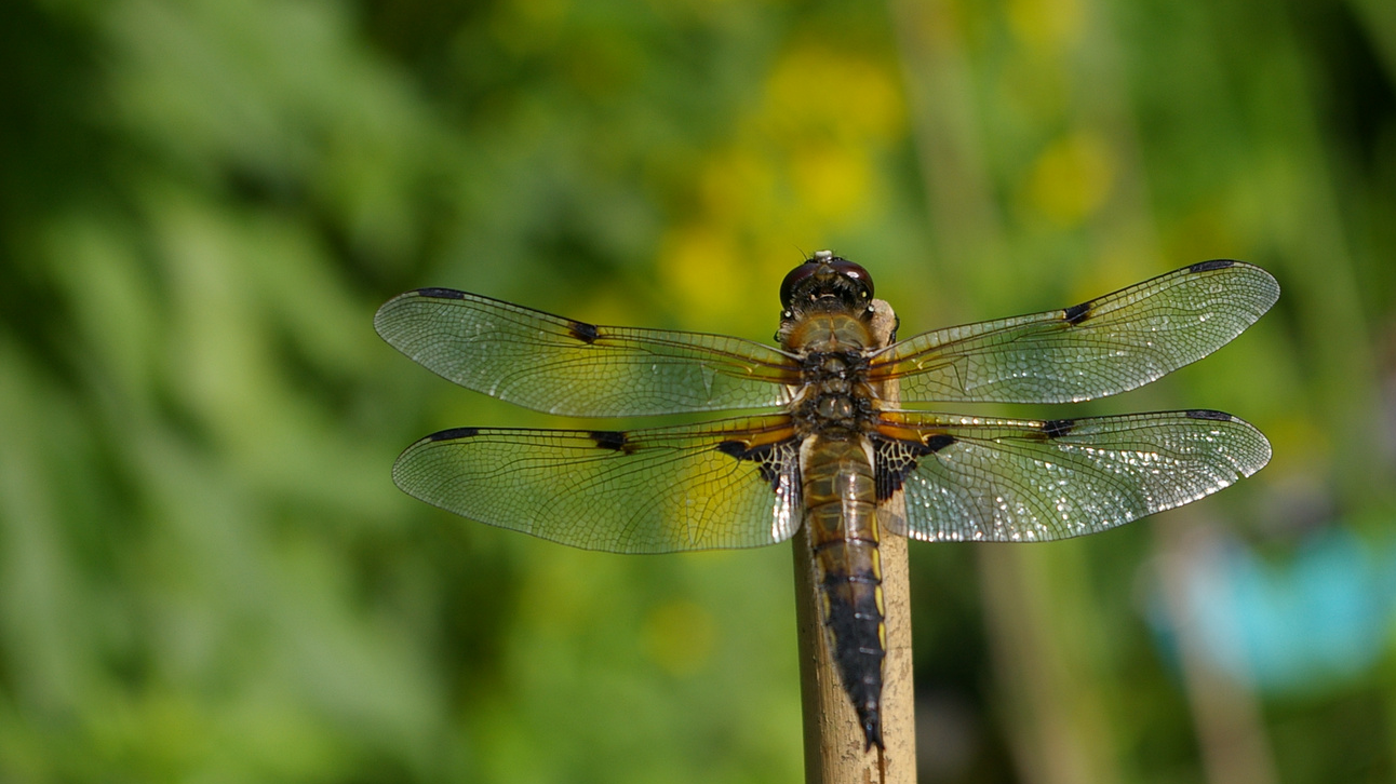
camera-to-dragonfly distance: 0.187 m
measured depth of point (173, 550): 0.275 m
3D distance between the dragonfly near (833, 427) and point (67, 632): 0.111 m
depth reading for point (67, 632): 0.257 m
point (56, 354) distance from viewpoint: 0.264 m
